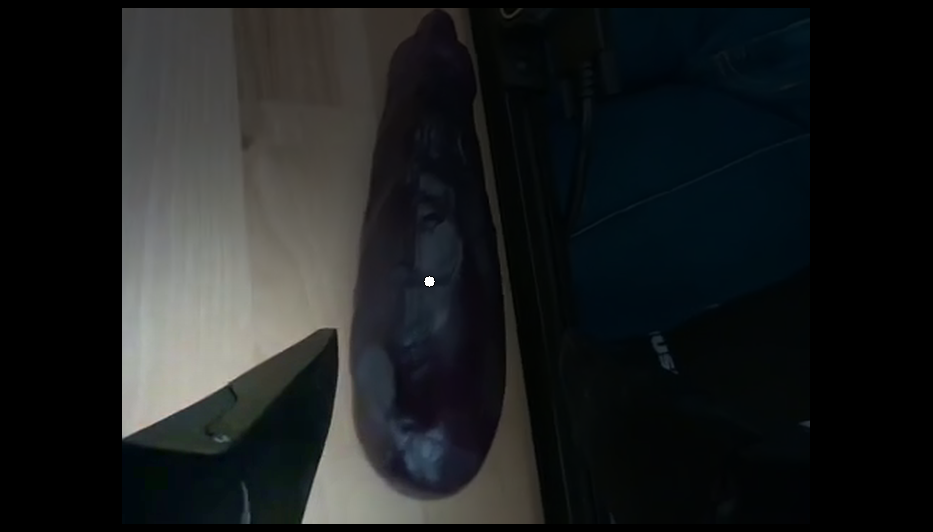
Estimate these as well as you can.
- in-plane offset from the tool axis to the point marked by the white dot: left by 0.1 inches; up by 0.3 inches
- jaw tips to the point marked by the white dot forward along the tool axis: 0.9 inches
